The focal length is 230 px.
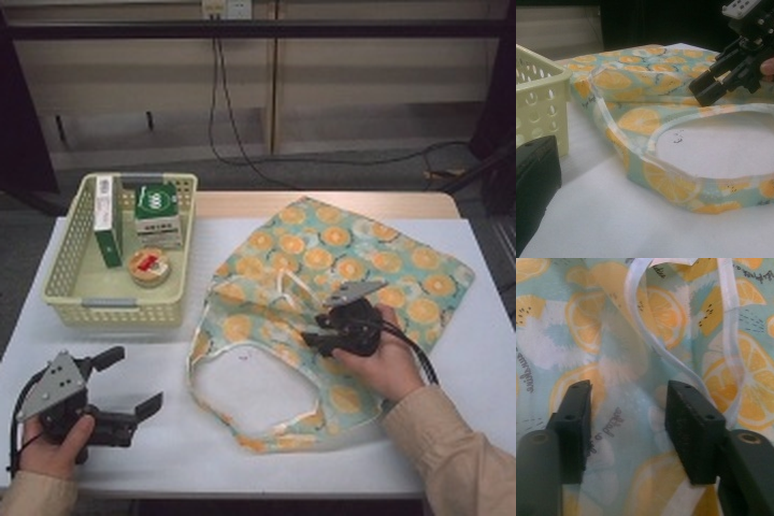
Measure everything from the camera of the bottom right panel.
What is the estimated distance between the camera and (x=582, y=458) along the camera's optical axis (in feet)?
0.240

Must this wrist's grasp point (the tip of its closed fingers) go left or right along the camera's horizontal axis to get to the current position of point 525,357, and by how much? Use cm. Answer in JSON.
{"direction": "left", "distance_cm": 3.7}

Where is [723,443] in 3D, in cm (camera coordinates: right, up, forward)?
(2.3, -1.7, 7.4)

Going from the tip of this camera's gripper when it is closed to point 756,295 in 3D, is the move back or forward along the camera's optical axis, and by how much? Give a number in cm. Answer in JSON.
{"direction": "forward", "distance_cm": 3.4}

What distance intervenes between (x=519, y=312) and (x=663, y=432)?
7.4 cm

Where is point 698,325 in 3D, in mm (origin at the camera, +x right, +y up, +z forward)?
(26, 31, 121)

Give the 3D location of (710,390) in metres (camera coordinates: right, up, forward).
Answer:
(0.026, -0.002, 0.101)

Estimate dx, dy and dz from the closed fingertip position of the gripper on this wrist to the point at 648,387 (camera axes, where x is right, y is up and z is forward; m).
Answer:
(0.010, 0.006, -0.012)

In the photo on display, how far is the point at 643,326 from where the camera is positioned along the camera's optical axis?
0.109m

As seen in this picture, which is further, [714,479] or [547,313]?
[547,313]

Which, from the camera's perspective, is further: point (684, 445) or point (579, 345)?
point (579, 345)

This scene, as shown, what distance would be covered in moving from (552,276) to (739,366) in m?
0.096

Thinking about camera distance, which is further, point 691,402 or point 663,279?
point 663,279

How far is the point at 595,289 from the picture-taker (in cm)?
12.1

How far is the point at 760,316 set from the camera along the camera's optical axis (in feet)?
0.453

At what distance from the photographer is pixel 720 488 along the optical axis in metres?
0.072

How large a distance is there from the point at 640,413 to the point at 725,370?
0.125ft

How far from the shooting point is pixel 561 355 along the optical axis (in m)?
0.100

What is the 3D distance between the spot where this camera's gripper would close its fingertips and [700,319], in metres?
0.054

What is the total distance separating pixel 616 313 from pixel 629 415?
0.055 metres

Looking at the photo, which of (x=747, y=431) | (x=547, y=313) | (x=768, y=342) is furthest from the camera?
(x=768, y=342)

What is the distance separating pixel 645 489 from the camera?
82mm

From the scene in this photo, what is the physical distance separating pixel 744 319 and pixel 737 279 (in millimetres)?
37

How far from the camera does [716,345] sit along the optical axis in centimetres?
10.5

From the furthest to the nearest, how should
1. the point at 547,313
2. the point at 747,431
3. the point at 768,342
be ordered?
the point at 768,342, the point at 547,313, the point at 747,431

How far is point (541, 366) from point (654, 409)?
50 mm

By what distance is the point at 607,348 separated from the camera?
0.107 m
